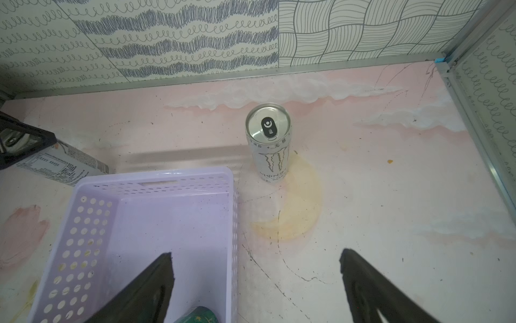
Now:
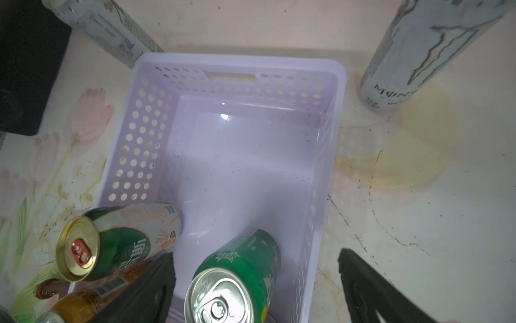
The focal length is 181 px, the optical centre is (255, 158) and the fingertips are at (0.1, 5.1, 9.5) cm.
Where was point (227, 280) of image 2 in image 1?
out of view
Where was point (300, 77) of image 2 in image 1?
[208, 177]
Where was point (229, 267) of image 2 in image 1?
out of view
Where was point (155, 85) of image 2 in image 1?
[94, 198]
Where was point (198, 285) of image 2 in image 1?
out of view
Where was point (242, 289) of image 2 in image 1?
out of view
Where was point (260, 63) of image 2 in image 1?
[178, 174]
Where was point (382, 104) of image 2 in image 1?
[270, 180]
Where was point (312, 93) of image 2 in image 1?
[222, 183]
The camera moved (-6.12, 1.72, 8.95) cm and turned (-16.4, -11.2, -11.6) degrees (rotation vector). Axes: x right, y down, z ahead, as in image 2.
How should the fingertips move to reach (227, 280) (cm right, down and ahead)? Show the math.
Match in image 1: out of view, so can't triangulate
Estimated depth ≈ 13.3 cm
Right of the camera ≈ -2.1 cm
Down from the camera ≈ 8.4 cm
Offset = (right, down, depth) - fingertips = (-2.1, 8.4, 13.3) - (0.1, 5.1, 9.5) = (-2.2, 3.3, 3.8) cm
Between the fingers? no
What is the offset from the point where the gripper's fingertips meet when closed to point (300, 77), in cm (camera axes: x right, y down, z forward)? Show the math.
Match in image 1: (208, 177)
Lens distortion: small
Corrected for the turn = (208, 177) rotated by (16.4, 11.2, 11.6) degrees = (246, 119)
Shift in x = 246 - 300 = -54 px
Pixels from centre = 246 - 255 = -9 px
Depth = (focal length × move right - pixels from centre × move ahead) / shift = (181 × (-6.12) - (-9) × 8.95) / (-54) = (-1107.72 - (-80.55)) / (-54) = -1027.17 / (-54) = 19.0 cm
Right of the camera ≈ 4.7 cm
Down from the camera ≈ -7.9 cm
Offset = (right, down, depth) - fingertips = (4.7, -7.9, 19.0) - (0.1, 5.1, 9.5) = (4.6, -13.0, 9.5) cm
Between the fingers? no
